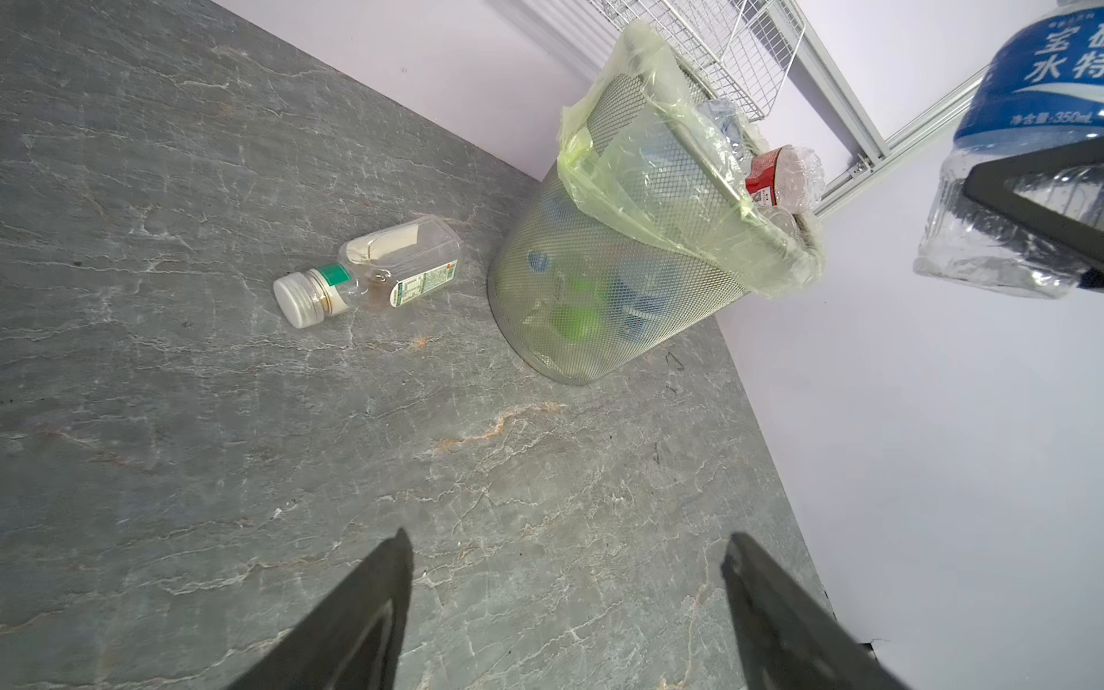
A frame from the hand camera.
| the green label at 335,274 range from camera | 32cm. |
| width of the white-capped bottle at 400,262 | 7cm. |
| d(the red label at 761,180, the white-capped bottle at 400,262) | 36cm. |
| length of the white-capped bottle at 400,262 | 16cm. |
| the white-capped bottle at 400,262 depth from viewpoint | 35cm. |
